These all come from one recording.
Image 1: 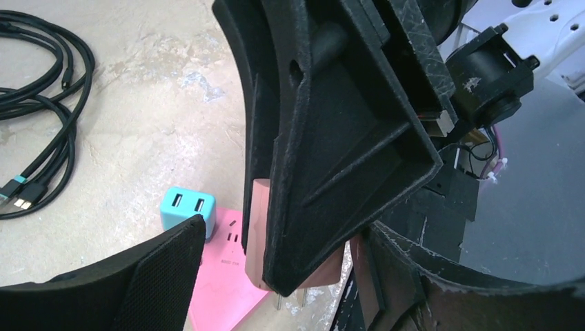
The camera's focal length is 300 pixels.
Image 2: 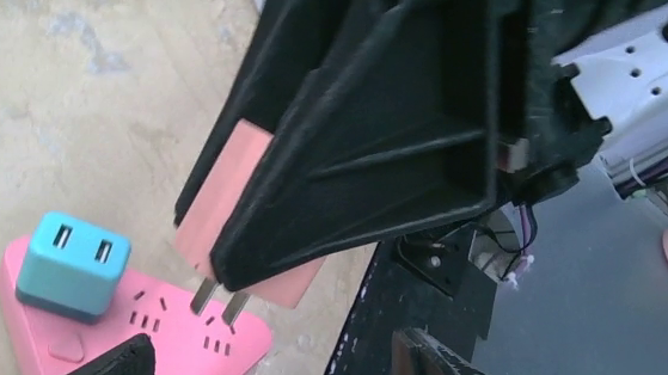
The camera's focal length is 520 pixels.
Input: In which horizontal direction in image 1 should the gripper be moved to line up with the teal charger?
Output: left
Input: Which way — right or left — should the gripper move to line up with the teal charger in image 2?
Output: left
